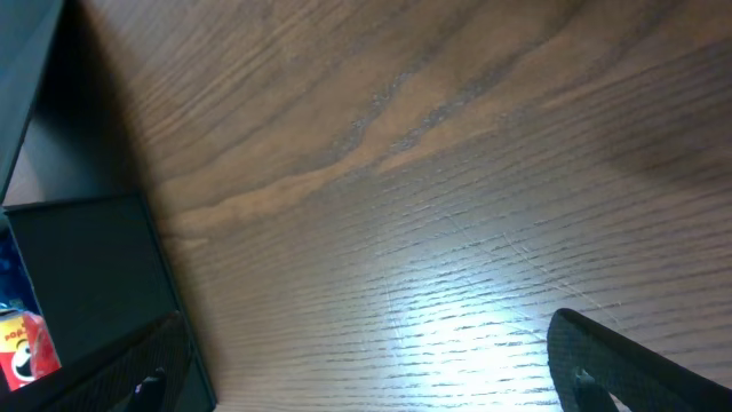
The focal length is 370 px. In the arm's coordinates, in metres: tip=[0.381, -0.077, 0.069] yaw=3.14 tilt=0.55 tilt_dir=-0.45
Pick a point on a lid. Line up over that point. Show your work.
Lid: pixel (34, 24)
Where the gripper would land: (453, 250)
Offset right in the picture ≈ -0.361 m
Offset up in the picture ≈ 0.138 m
Picture right, in the arm's axes = (cos(yaw), sin(yaw)) = (cos(3.14), sin(3.14)) = (-1.000, 0.002)
Picture up, in the arm's axes = (-sin(yaw), cos(yaw)) = (-0.002, -1.000)
Move = offset right · picture right + offset up · picture up = -0.361 · (-1.000, 0.002) + 0.138 · (-0.002, -1.000) = (0.361, -0.139) m
Target = tip + move = (0.381, -0.077) + (0.361, -0.139) = (0.742, -0.216) m
Distance to move = √(0.361² + (-0.139)²) = 0.387 m
Lined up before moving (within 0.02 m)? 0.387 ≥ 0.02, so no
